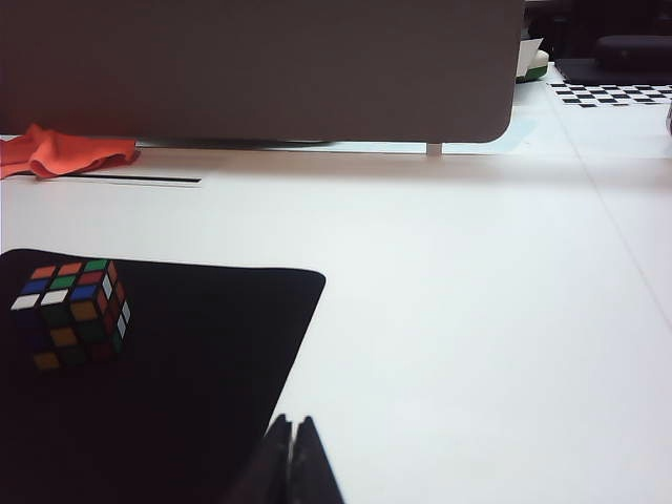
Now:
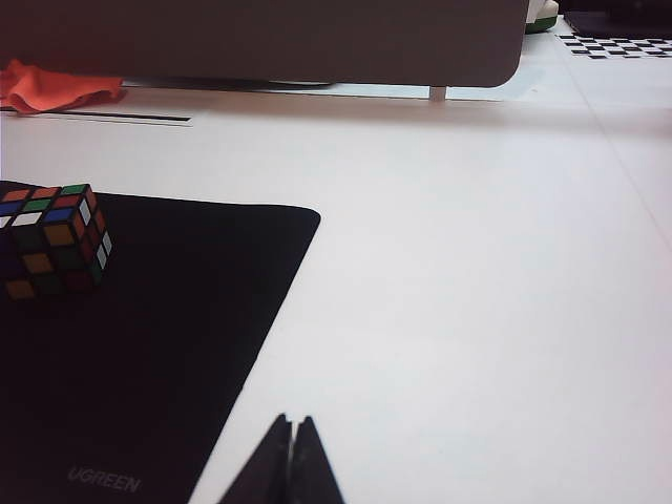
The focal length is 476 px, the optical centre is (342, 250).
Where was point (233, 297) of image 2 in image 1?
[245, 364]
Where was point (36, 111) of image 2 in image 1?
[54, 175]
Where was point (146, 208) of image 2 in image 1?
[161, 273]
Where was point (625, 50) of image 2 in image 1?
[614, 98]
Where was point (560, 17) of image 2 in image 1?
[551, 64]
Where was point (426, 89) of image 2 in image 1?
[423, 145]
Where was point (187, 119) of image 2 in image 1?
[197, 180]
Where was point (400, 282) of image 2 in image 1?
[402, 345]
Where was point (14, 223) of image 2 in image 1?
[42, 301]
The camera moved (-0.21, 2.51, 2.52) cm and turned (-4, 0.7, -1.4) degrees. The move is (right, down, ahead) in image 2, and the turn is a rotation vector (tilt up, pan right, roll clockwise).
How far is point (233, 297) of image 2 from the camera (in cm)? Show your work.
Match in image 1: (245, 364)
Lens distortion: small
Without the rotation = (245, 364) rotated by (4, -0.7, 1.4) degrees = (238, 327)
Disparity in y = 327 - 297 = 30 px
Pixels from centre = 327 - 250 = 77 px
Depth = (focal length × move down - pixels from centre × move ahead) / disparity = (476 × 2.51 - 77 × 2.52) / 30 = (1194.76 - 194.04) / 30 = 1000.72 / 30 = 33.4 cm
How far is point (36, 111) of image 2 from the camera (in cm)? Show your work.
Match in image 1: (54, 175)
Lens distortion: small
Without the rotation = (54, 175) rotated by (4, -0.7, 1.4) degrees = (44, 133)
Disparity in y = 133 - 111 = 22 px
Pixels from centre = 133 - 250 = -117 px
Depth = (focal length × move down - pixels from centre × move ahead) / disparity = (476 × 2.51 - (-117) × 2.52) / 22 = (1194.76 - (-294.84)) / 22 = 1489.6 / 22 = 67.7 cm
